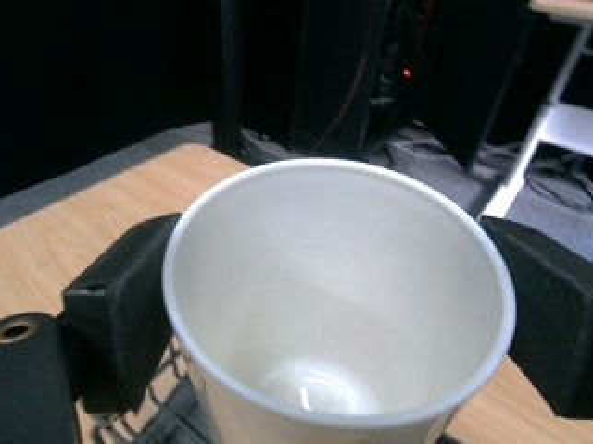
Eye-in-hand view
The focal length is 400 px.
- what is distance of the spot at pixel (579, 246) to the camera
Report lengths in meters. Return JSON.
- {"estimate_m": 1.429}
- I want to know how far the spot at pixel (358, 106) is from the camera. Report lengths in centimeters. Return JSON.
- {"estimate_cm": 140.6}
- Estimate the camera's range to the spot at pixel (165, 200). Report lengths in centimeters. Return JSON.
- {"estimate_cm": 47.4}
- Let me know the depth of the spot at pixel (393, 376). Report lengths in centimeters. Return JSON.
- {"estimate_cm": 12.7}
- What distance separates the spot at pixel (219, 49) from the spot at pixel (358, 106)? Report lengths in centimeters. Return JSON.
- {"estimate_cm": 50.6}
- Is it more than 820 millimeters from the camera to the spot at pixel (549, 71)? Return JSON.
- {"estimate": true}
